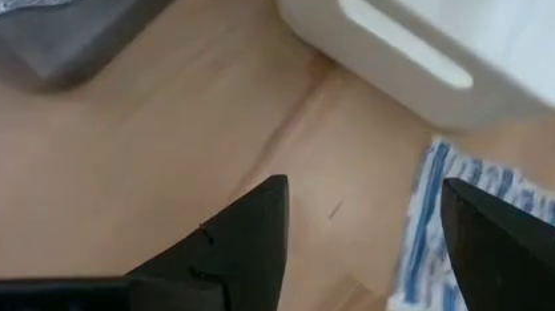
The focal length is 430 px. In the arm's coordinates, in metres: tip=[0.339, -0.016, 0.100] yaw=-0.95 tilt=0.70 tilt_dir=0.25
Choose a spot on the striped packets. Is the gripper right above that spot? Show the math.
Striped packets: at (427, 247)
Where the gripper would land: (292, 218)
Gap right in the image ≈ 0.063 m
Gap up in the image ≈ -0.013 m
Image right, in the arm's axes = (cos(yaw), sin(yaw)) = (cos(-0.95), sin(-0.95)) = (0.582, -0.813)
Image up, in the arm's axes = (-sin(yaw), cos(yaw)) = (0.813, 0.582)
Move = gap right × image right + gap up × image up = 0.063 × (0.582, -0.813) + (-0.013) × (0.813, 0.582) = (0.026, -0.059) m
New position = tip + move = (0.339, -0.016) + (0.026, -0.059) = (0.365, -0.075) m
Length of the move = √(0.026² + (-0.059)²) = 0.064 m
Lined up (within 0.02 m)? 0.064 ≥ 0.02, so no
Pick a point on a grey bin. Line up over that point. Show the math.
Grey bin: at (72, 63)
Where the gripper would land: (292, 218)
Gap right in the image ≈ -0.094 m
Gap up in the image ≈ 0.057 m
Image right, in the arm's axes = (cos(yaw), sin(yaw)) = (cos(-0.95), sin(-0.95)) = (0.582, -0.813)
Image up, in the arm's axes = (-sin(yaw), cos(yaw)) = (0.813, 0.582)
Move = gap right × image right + gap up × image up = -0.094 × (0.582, -0.813) + 0.057 × (0.813, 0.582) = (-0.008, 0.110) m
New position = tip + move = (0.339, -0.016) + (-0.008, 0.110) = (0.331, 0.094) m
Length of the move = √((-0.008)² + 0.110²) = 0.110 m
Lined up before moving (within 0.02 m)? 0.110 ≥ 0.02, so no
